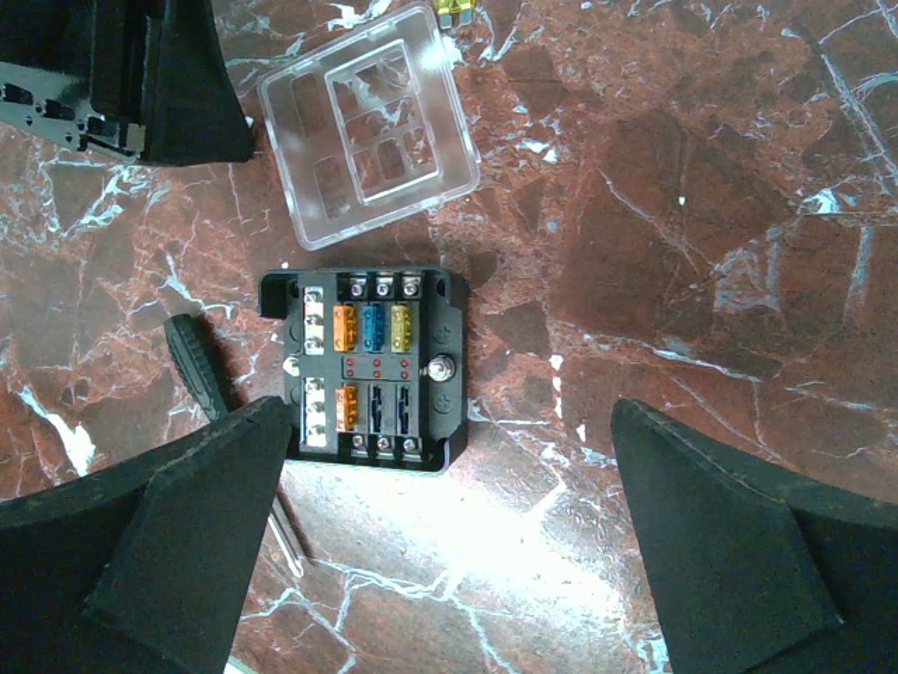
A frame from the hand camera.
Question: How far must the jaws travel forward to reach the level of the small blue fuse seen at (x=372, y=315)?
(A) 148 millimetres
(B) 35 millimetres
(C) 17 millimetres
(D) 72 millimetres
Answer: D

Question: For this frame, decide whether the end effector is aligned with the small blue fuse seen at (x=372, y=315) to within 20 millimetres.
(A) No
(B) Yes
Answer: A

